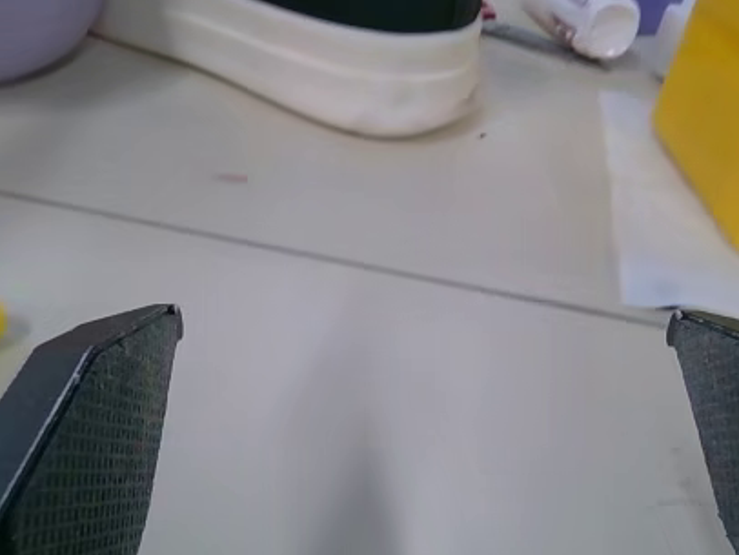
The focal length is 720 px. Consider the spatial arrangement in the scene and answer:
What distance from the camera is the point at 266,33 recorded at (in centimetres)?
30.8

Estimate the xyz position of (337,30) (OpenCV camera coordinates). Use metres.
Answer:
(-0.013, -0.099, 0.291)

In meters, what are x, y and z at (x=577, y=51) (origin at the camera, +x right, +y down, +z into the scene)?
(0.127, -0.137, 0.443)

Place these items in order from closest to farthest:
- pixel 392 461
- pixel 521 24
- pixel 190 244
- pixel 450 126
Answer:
pixel 392 461
pixel 190 244
pixel 450 126
pixel 521 24

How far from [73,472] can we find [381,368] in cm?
13.7

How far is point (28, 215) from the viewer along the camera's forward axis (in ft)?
0.79

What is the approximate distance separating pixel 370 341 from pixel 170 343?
0.11 metres

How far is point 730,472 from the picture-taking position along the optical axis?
8.7 centimetres

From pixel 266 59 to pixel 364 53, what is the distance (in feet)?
0.15

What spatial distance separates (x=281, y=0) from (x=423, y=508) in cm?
21.9

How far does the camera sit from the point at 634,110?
14.95 inches

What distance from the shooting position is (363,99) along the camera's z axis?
304 millimetres

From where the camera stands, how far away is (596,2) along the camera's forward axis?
1.329 ft

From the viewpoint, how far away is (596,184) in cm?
30.9

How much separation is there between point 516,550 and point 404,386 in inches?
2.11

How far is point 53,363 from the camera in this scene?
7.4 centimetres

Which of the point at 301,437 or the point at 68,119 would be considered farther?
the point at 68,119

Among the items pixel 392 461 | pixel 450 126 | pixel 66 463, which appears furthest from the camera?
pixel 450 126

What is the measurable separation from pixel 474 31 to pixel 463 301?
0.15 m

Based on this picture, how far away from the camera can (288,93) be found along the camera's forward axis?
313 mm

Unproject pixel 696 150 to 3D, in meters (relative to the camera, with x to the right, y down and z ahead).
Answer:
(0.142, -0.055, 0.316)

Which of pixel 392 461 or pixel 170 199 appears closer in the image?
pixel 392 461

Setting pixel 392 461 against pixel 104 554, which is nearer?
pixel 104 554
